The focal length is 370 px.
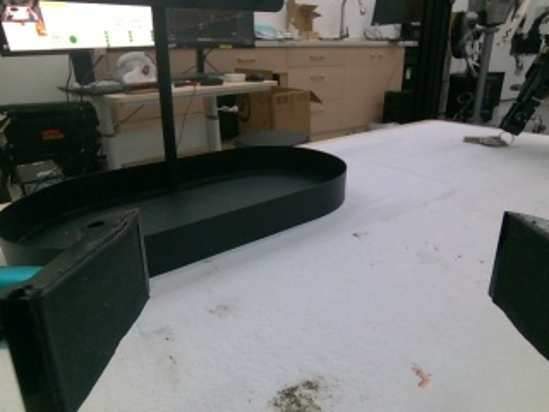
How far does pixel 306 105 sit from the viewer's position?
2372mm

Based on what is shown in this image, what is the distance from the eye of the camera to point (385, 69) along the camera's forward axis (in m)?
3.333

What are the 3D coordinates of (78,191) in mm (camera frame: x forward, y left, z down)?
(340, 178, -13)

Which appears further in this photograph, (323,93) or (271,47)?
(323,93)

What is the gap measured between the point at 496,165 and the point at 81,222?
0.466m

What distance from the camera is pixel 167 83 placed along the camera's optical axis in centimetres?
34.4

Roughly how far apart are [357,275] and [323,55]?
3.012 meters

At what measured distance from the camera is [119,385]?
0.164 m

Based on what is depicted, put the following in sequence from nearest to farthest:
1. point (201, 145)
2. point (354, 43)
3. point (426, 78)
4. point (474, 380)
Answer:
point (474, 380), point (426, 78), point (201, 145), point (354, 43)

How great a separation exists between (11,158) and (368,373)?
109.22 inches

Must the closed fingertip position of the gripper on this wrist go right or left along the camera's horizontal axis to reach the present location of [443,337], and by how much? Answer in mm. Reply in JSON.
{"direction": "right", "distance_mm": 73}

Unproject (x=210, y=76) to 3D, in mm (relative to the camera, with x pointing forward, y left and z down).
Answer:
(1754, 302, -609)

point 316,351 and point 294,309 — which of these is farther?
point 294,309

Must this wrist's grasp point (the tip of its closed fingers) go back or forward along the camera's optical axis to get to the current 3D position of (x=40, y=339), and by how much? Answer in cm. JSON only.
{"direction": "back", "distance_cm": 5.8}

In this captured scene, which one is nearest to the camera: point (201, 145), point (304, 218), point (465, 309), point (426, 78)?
point (465, 309)

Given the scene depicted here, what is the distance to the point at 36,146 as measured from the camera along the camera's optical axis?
2.347 metres

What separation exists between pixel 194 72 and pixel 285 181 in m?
1.875

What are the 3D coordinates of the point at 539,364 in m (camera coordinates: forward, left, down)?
(0.168, -0.122, 0.073)

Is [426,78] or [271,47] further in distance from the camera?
[271,47]

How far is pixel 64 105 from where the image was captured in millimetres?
2324

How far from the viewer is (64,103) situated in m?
2.345

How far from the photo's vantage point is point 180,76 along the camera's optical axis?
5.836ft

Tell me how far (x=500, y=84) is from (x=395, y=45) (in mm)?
1190

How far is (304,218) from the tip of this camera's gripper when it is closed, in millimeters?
198

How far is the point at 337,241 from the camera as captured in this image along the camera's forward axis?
283mm

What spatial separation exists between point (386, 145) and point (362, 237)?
0.307 meters

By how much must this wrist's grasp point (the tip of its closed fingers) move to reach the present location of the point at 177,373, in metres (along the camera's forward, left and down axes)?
(0.057, 0.056, 0.069)
